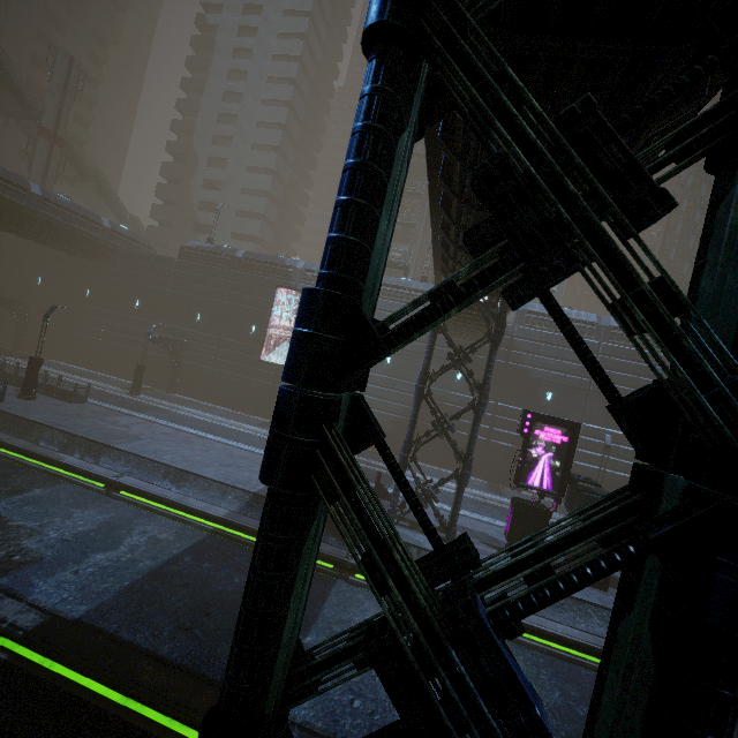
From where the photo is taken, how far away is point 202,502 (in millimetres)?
14523

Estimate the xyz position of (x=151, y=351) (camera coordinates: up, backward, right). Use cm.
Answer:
(164, -3391, -1997)

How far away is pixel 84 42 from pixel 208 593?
74.7 m

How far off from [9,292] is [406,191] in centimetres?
4271

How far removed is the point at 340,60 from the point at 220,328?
53.6 metres

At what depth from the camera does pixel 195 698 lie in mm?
6789

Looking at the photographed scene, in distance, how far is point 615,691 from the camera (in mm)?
2492

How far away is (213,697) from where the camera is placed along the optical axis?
271 inches

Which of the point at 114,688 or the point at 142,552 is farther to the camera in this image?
the point at 142,552

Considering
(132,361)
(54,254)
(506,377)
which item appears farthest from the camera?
(54,254)

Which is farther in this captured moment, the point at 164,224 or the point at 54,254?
the point at 164,224

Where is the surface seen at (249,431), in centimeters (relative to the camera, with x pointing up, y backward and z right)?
(-441, -2589, -837)

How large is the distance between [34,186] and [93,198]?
23071mm

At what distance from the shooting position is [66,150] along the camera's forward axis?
40906mm

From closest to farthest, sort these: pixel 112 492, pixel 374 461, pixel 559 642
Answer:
pixel 559 642, pixel 112 492, pixel 374 461

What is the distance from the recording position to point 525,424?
51.3ft

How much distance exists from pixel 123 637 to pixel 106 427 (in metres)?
14.2

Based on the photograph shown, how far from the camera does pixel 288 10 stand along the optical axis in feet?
160

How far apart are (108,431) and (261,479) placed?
21.1 metres

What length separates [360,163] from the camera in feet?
7.86

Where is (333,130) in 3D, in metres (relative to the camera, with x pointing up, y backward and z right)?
(49.97, -77.44, -7.38)

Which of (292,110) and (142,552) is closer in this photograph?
(142,552)

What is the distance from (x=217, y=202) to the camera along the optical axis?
49.5 metres
